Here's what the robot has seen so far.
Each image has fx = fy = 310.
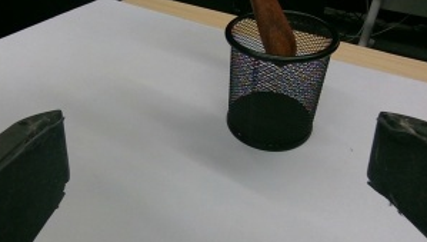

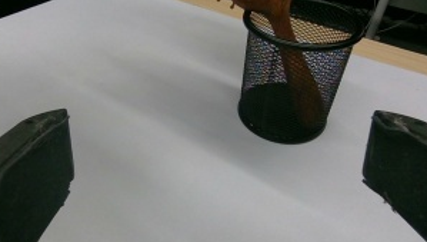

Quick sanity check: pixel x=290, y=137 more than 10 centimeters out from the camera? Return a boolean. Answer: True
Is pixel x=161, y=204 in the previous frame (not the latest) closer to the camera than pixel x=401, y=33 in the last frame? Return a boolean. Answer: True
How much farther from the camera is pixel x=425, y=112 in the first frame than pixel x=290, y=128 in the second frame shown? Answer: 5.9 centimeters
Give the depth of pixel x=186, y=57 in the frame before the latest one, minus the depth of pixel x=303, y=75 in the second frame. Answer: 18.0 centimeters
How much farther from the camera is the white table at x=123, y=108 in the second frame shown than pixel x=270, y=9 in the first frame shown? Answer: 5.5 centimeters
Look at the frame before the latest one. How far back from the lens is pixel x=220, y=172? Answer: About 26.9 centimeters
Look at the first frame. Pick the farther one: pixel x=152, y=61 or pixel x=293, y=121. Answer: Pixel x=152, y=61
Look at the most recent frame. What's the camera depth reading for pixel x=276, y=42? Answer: About 21.5 centimeters
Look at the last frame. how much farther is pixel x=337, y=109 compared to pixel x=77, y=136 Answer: About 4.1 centimeters
